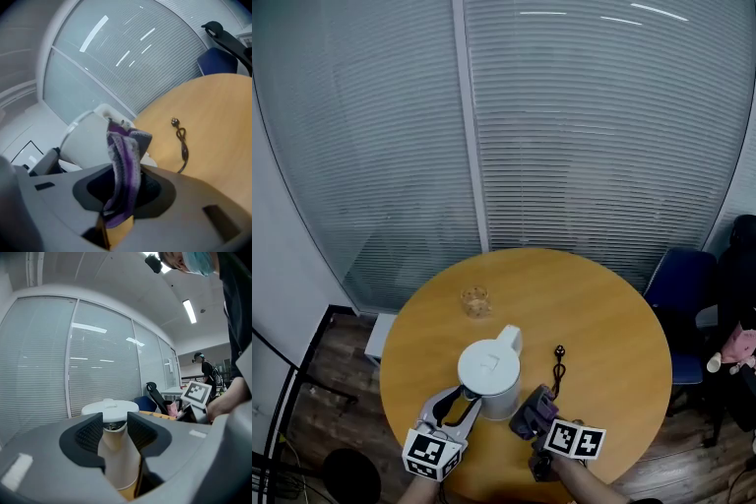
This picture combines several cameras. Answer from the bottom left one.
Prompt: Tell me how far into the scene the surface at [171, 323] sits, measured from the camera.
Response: 224.4 cm.

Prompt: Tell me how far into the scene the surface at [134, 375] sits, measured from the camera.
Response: 117.2 cm.

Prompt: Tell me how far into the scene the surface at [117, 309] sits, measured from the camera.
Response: 103.2 cm.

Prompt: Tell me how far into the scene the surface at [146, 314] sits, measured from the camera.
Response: 175.0 cm.

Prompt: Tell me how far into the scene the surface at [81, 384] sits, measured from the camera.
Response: 69.0 cm.

